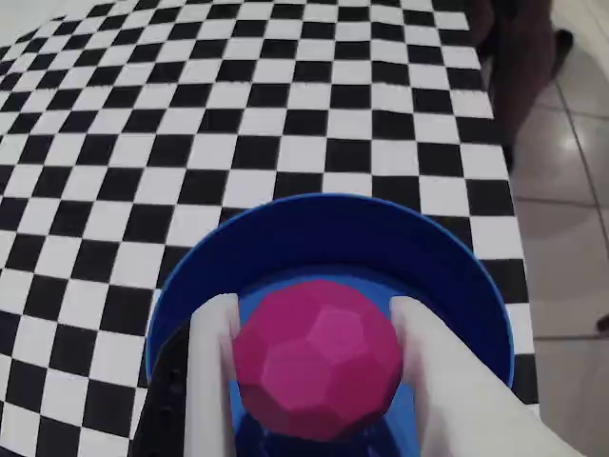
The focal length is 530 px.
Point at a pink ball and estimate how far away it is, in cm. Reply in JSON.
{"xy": [318, 351], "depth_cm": 9.4}
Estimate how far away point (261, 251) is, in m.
0.176
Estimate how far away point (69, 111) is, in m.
0.240
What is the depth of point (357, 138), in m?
0.234
